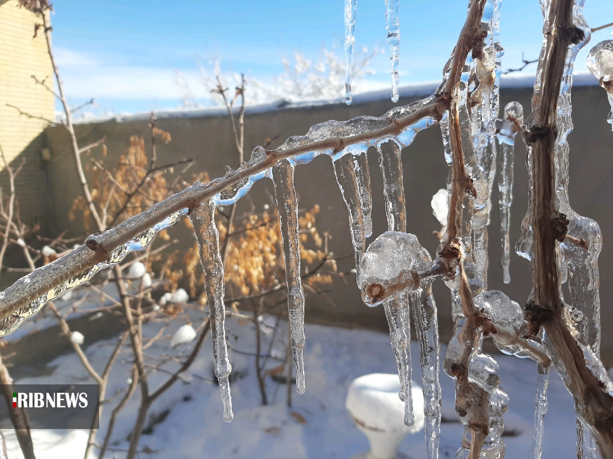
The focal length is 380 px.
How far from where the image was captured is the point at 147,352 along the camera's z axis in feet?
9.75

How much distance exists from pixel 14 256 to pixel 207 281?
5.23 m

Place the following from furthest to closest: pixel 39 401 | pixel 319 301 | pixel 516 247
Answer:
pixel 319 301 > pixel 39 401 > pixel 516 247

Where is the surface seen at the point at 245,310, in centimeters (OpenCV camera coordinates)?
(-57, 75, 353)

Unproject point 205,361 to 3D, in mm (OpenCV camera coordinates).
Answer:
(-716, 941, 2701)

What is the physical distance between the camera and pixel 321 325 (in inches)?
128

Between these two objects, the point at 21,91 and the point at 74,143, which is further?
the point at 21,91

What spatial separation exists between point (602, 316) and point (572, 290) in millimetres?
2590

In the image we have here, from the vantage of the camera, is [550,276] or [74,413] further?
[74,413]

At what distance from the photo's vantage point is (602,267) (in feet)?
7.61

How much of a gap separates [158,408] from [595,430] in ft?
8.42

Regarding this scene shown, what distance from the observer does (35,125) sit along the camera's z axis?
4.43 m

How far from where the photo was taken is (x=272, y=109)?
3.17 m

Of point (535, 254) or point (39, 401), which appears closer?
point (535, 254)

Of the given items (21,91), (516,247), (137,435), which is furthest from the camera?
(21,91)

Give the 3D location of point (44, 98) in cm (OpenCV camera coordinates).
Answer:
(-327, -163, 474)

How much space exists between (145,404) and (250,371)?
1126 mm

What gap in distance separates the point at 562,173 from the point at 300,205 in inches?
109

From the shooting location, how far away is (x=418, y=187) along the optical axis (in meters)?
2.74

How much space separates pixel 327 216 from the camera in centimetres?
307

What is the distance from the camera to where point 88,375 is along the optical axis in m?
2.57

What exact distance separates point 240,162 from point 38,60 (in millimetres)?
4226

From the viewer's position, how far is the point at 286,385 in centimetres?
255
